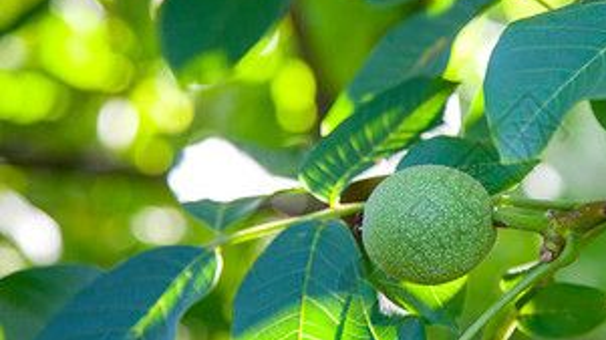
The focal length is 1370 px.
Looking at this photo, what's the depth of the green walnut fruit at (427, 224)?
45.3 cm.

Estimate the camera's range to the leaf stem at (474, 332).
45.6 cm.

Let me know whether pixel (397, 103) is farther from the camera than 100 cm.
Nope.

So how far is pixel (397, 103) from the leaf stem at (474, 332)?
10.9 cm.

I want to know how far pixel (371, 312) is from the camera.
46.2 cm.

